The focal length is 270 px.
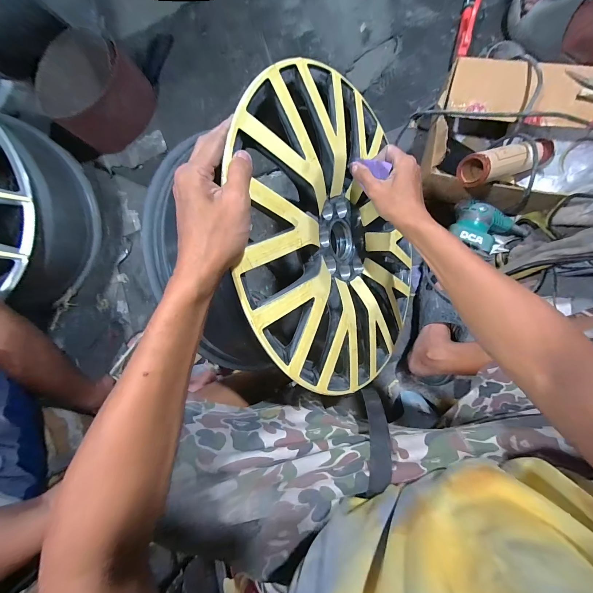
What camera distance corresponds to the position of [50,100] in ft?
2.36

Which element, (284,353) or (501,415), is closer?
(284,353)

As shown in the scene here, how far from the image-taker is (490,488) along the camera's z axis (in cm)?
22.9

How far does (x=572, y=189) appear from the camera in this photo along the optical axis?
57.6 cm

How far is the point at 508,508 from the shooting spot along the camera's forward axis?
20.6 centimetres

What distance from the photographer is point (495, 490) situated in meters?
0.23

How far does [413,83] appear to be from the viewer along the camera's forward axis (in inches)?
26.74

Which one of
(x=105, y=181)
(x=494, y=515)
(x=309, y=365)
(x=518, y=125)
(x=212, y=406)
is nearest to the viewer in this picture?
(x=494, y=515)

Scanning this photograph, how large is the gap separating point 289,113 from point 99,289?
0.81m

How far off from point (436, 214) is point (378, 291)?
397mm

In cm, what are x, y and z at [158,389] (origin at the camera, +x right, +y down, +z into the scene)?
(-10.7, 7.2, 21.2)

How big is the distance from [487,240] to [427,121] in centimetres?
35.4

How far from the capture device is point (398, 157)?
1.267 ft

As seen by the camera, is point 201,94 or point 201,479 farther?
point 201,94

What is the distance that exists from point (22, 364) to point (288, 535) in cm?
61.5

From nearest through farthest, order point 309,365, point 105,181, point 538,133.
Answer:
point 309,365
point 538,133
point 105,181

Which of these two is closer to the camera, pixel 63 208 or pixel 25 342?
pixel 25 342

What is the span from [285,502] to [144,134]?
1.01 metres

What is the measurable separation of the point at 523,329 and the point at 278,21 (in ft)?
3.20

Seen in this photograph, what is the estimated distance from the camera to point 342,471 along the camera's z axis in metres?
0.31

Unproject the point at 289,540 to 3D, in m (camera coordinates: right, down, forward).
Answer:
(-0.009, 0.279, 0.315)

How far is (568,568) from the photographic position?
5.81 inches

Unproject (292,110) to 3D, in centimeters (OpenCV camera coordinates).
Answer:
(-0.4, -21.4, 31.6)
